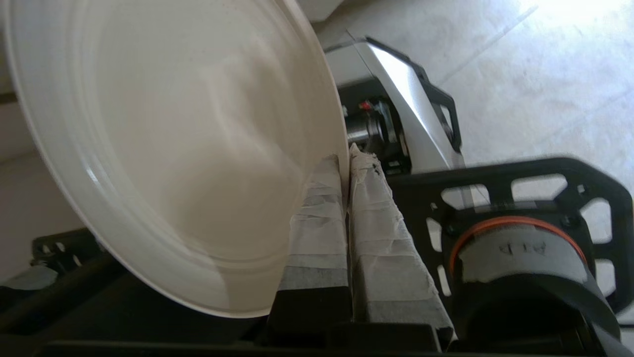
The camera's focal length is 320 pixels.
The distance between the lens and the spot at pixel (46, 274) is 0.499 m.
